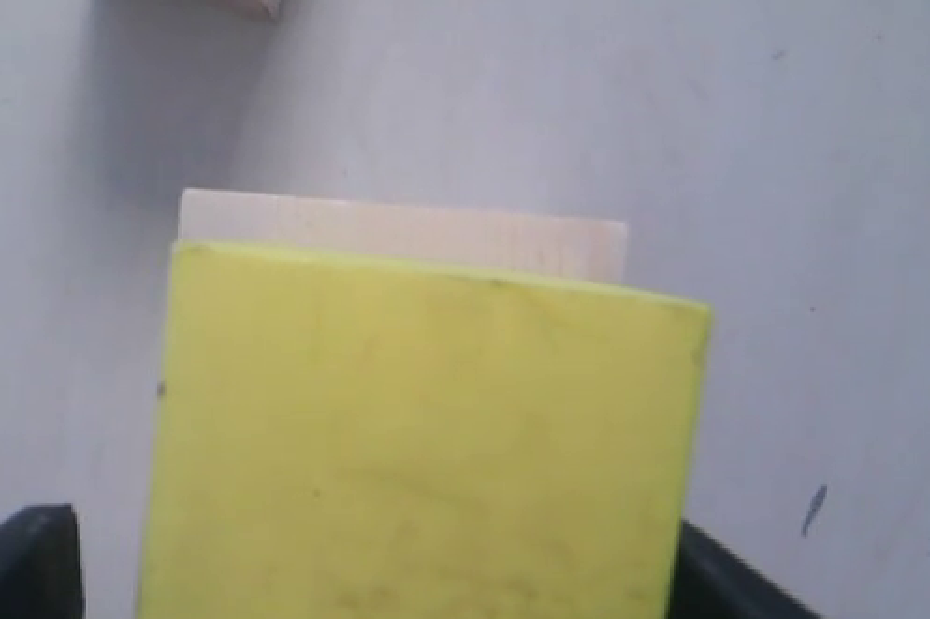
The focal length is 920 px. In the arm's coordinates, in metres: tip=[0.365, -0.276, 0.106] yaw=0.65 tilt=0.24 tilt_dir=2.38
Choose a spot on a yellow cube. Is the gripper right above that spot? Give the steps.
Yellow cube: pixel (412, 524)
Spot straight below the gripper: (364, 577)
Gap right in the picture ≈ 0.006 m
Gap up in the picture ≈ 0.013 m
Picture right, in the arm's axes = (cos(yaw), sin(yaw)) = (cos(0.65), sin(0.65)) = (0.796, 0.605)
Picture up, in the arm's axes = (-sin(yaw), cos(yaw)) = (-0.605, 0.796)
Move = gap right * picture right + gap up * picture up = 0.006 * (0.796, 0.605) + 0.013 * (-0.605, 0.796) = (-0.003, 0.014) m
Target = tip + move = (0.365, -0.276) + (-0.003, 0.014) = (0.362, -0.262) m
Length of the move = sqrt((-0.003)^2 + 0.014^2) = 0.014 m
Lined up (within 0.02 m)? 0.014 < 0.02, so yes
